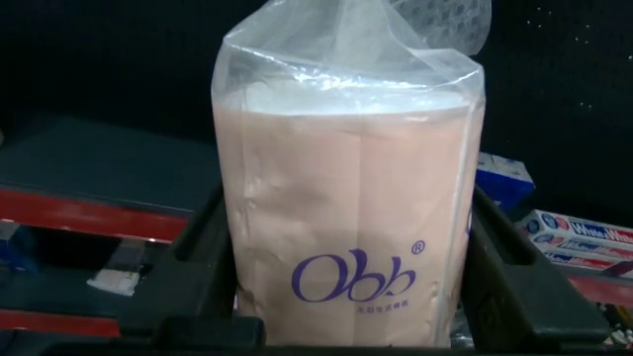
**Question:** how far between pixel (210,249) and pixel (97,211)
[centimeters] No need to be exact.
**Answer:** 40 centimeters.

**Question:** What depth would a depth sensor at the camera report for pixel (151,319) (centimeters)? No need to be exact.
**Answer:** 7 centimeters.

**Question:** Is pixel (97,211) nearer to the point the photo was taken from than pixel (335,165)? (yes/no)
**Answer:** No.

